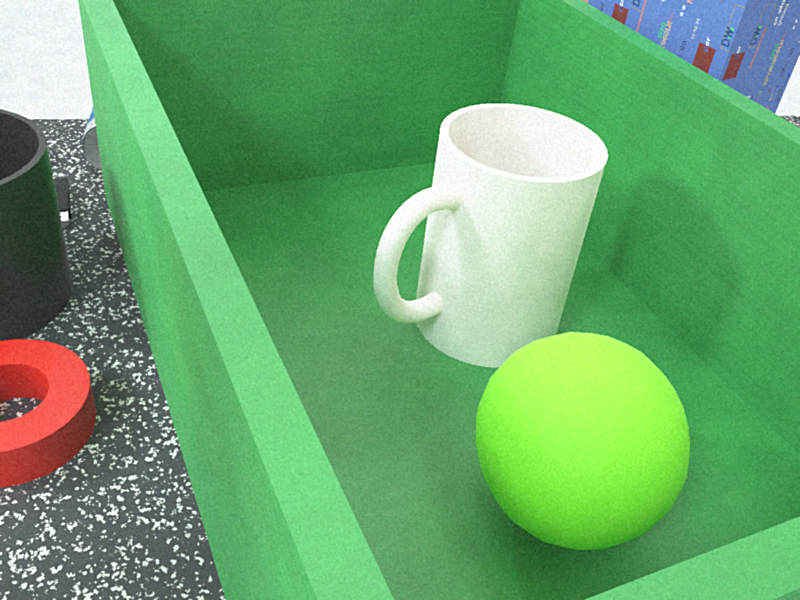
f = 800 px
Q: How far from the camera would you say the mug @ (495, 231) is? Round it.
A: 33 centimeters
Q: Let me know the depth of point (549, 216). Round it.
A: 32 centimeters
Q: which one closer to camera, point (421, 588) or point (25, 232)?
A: point (421, 588)
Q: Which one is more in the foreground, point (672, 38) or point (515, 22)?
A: point (672, 38)
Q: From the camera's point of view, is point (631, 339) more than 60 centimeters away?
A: nope
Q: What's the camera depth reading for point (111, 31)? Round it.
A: 34 centimeters
